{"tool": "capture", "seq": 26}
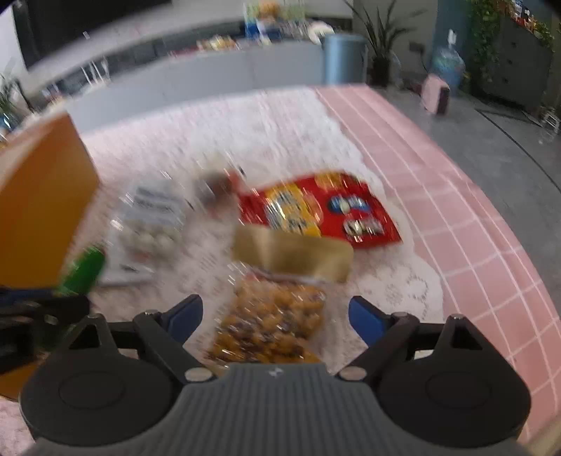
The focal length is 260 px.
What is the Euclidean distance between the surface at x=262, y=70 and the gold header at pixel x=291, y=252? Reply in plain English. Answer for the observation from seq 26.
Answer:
Close to 1.57 m.
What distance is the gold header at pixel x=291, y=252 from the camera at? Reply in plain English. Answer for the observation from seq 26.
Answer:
0.17 m, roughly.
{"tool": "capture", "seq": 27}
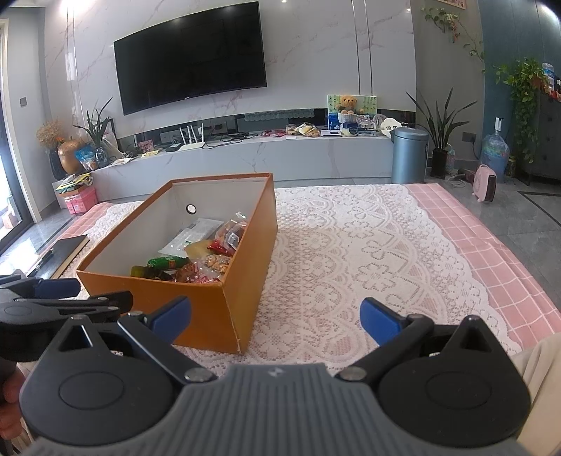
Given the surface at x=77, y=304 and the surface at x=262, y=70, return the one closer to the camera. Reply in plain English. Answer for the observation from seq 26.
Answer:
The closer one is the surface at x=77, y=304.
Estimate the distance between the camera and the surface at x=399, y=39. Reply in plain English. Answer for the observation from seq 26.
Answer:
It's about 1.46 m away.
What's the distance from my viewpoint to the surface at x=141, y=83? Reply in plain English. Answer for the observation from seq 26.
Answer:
Roughly 1.26 m from the viewpoint.
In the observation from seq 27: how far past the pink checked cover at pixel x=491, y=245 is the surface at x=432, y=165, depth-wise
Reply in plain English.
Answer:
Just about 1.40 m.
